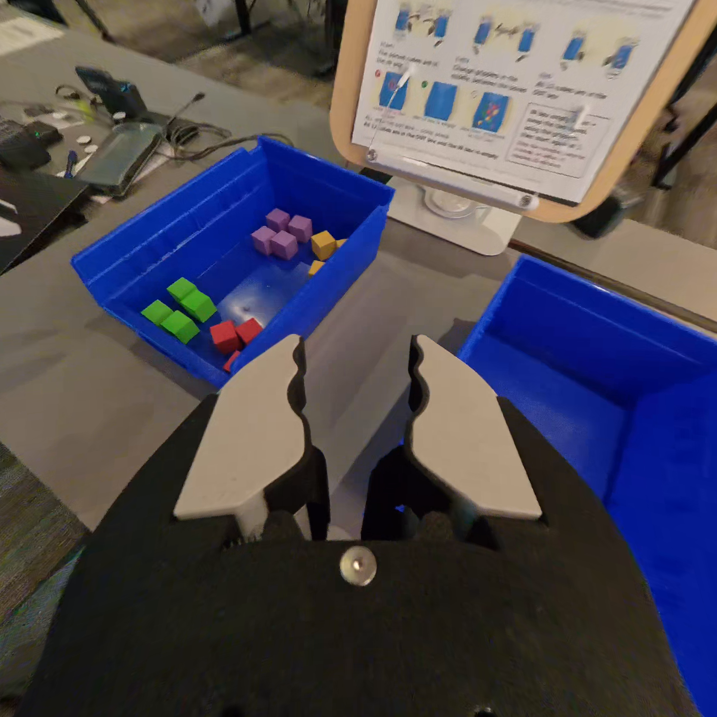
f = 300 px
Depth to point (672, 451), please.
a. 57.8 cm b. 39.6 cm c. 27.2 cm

c

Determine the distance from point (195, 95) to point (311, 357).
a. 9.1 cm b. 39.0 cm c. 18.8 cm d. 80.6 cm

d

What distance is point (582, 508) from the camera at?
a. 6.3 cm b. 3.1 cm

a

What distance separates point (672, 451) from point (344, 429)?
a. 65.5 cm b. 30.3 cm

b

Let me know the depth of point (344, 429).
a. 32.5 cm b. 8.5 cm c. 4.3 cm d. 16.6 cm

a

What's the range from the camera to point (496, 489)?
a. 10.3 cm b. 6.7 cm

b

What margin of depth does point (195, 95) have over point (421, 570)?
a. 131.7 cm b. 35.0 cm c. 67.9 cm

c

